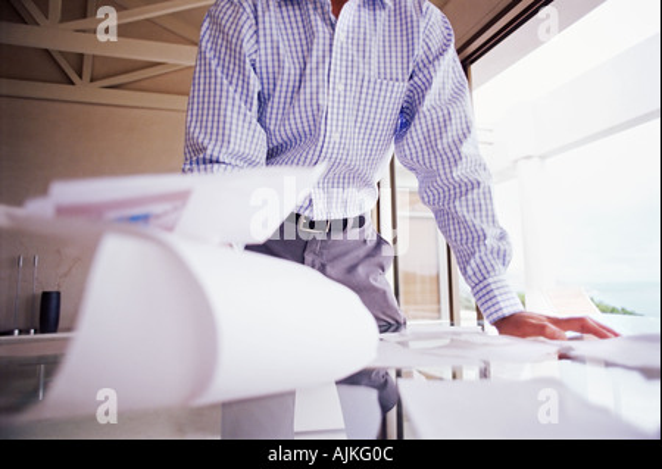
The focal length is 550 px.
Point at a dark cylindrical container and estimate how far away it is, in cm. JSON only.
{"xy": [49, 312], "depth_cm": 250.4}
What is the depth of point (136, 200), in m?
0.277
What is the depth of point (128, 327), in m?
0.268
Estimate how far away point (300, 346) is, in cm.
28.5
